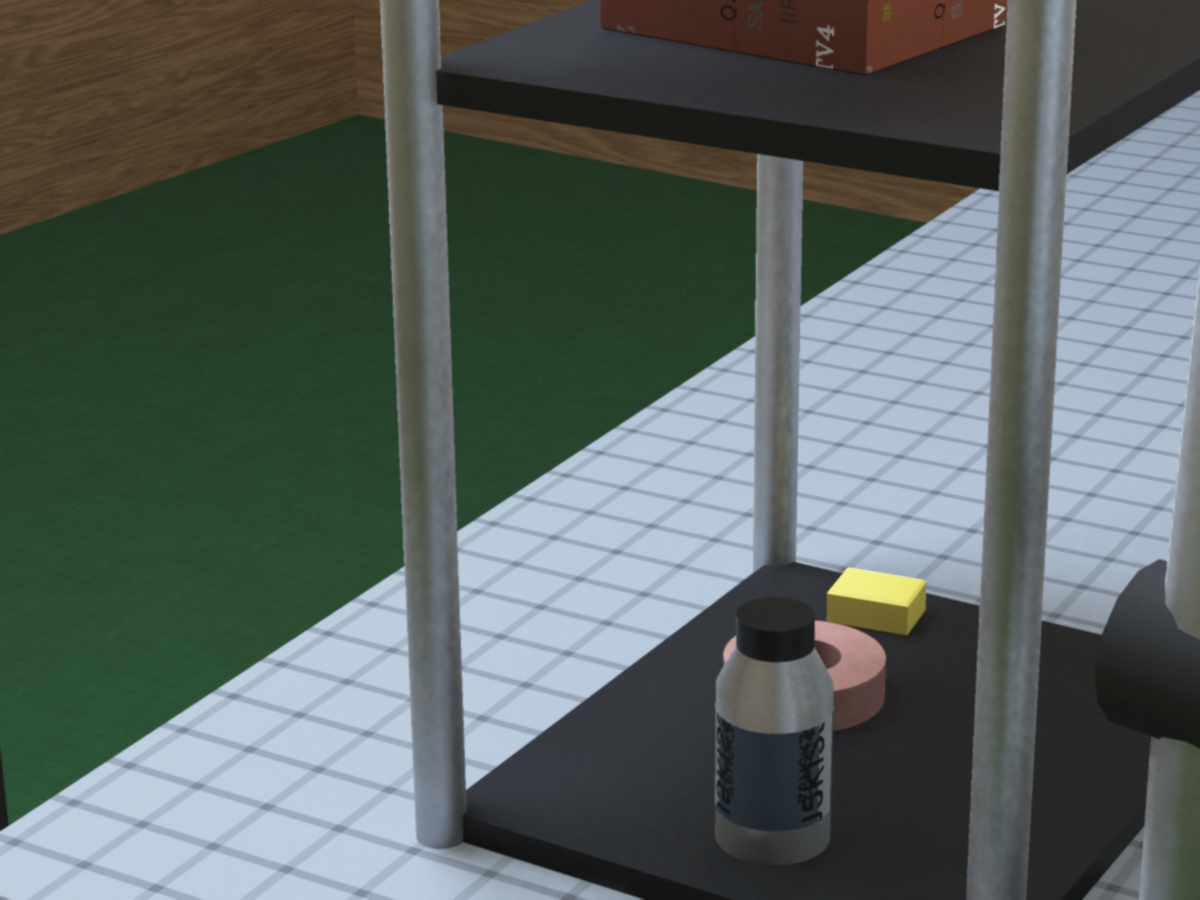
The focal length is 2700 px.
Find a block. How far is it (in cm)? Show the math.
Location: (876, 601)
Edge pixels: (827, 593), (924, 609)
Apparent size = √((924 − 827)² + (609 − 593)²) = 98 px
Real size ≈ 4.5 cm
Distance = focal length × real size / apparent size = 2700 × 4.5 / 98 = 124.0 cm
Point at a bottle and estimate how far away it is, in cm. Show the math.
Location: (773, 737)
Edge pixels: (771, 864), (776, 597)
Apparent size = √((776 − 771)² + (864 − 597)²) = 267 px
Real size ≈ 10.4 cm
Distance = focal length × real size / apparent size = 2700 × 10.4 / 267 = 105.2 cm
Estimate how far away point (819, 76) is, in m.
0.95
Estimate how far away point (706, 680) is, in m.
1.19
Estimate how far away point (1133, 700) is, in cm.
81.3
